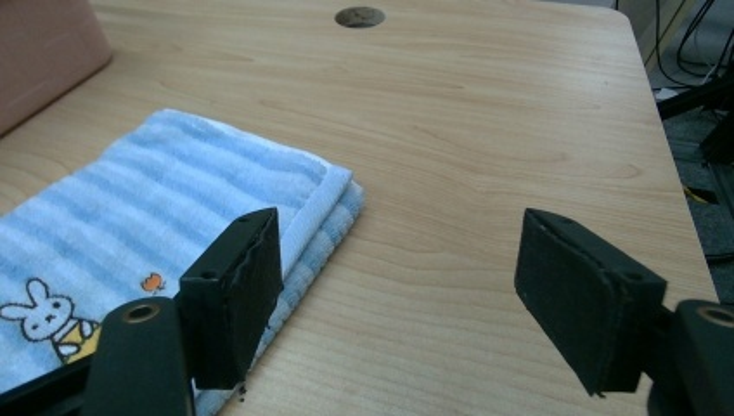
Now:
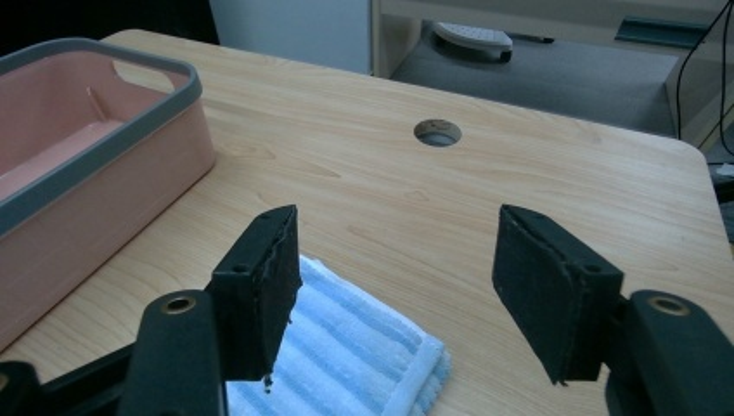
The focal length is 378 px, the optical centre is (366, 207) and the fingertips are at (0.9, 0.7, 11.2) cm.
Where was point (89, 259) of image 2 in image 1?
out of view
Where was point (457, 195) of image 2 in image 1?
[379, 65]
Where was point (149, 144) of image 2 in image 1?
[4, 8]
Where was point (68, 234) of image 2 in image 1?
out of view
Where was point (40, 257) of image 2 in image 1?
out of view
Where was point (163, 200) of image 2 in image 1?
[44, 89]
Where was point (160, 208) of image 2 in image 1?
[42, 101]
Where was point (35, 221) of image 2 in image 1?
out of view
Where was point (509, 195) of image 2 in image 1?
[434, 61]
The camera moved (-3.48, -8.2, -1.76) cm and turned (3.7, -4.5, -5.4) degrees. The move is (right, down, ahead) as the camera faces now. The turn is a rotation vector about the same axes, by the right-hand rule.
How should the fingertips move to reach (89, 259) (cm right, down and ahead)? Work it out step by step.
In image 1: out of view, so can't triangulate
Estimated depth ~ 26.7 cm
Right of the camera ~ -19.8 cm
Down from the camera ~ 3.7 cm
From the fingertips = (right, down, depth) - fingertips = (-19.8, 3.7, 26.7) - (0.9, 0.7, 11.2) = (-20.7, 3.0, 15.5) cm
Between the fingers? no
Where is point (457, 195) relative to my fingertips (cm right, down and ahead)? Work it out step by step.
In image 1: (379, 65)
Lens distortion: small
Without the rotation = (379, 65) rotated by (-3.7, 4.5, 5.4) degrees = (420, 95)
Shift in y = 95 - 195 = -100 px
Pixels from centre = 95 - 207 = -112 px
Depth = (focal length * move down - pixels from centre * move ahead) / shift = (378 * (-8.2) - (-112) * (-1.76)) / (-100) = (-3099.6 - 197.12) / (-100) = -3296.72 / (-100) = 33.0 cm
Right of the camera = (x - centre x) * depth / focal length = (457 - 366) * 33.0 / 378 = 7.9 cm
Down from the camera = (y - centre y) * depth / focal length = (195 - 207) * 33.0 / 378 = -1.0 cm
From the fingertips = (right, down, depth) - fingertips = (7.9, -1.0, 33.0) - (0.9, 0.7, 11.2) = (7.0, -1.7, 21.8) cm
Between the fingers? no
